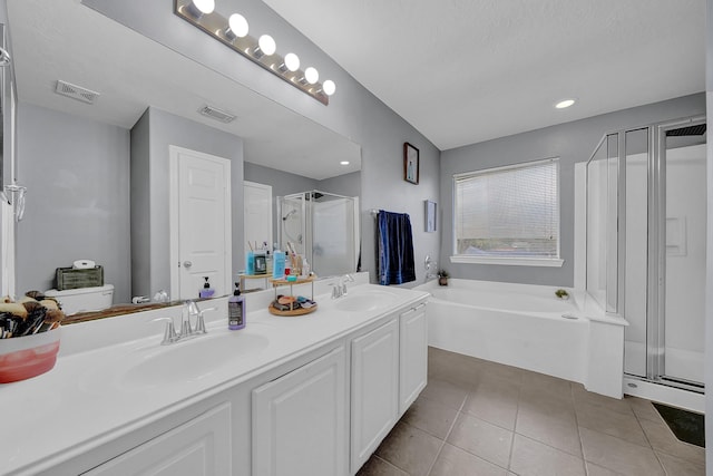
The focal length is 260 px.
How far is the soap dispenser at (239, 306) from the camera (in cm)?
107.0
